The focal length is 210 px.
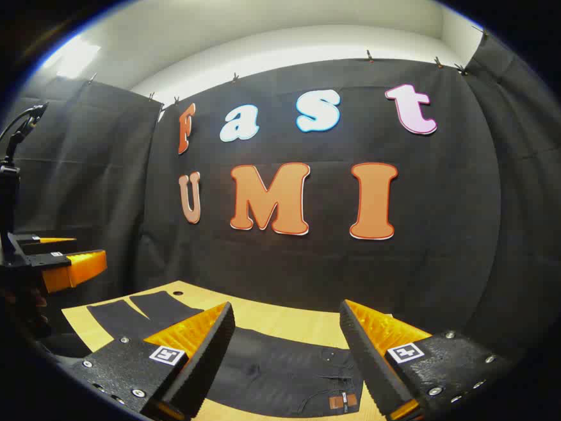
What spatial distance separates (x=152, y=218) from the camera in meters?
1.13

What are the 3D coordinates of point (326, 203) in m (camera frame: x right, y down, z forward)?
(0.170, -0.030, 0.738)

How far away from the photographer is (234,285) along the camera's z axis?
36.48 inches

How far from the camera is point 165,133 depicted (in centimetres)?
111.0

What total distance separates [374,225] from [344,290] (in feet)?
1.05

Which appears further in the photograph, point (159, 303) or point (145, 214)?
point (145, 214)

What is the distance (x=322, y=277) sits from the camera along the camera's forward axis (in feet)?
2.51

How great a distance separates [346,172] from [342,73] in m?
0.53

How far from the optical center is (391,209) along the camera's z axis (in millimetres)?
653

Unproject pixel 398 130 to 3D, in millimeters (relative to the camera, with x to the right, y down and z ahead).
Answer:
(439, -345, 625)

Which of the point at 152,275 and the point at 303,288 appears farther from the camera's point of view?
the point at 152,275

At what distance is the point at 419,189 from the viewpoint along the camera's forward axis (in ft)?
2.00

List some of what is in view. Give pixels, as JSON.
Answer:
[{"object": "dark jeans", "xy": [282, 376]}]

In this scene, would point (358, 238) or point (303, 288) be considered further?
point (303, 288)

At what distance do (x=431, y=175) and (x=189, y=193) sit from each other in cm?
113.6

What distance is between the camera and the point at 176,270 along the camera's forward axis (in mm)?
1095

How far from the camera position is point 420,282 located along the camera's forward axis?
0.61 meters

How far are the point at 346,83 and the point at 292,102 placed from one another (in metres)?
0.26
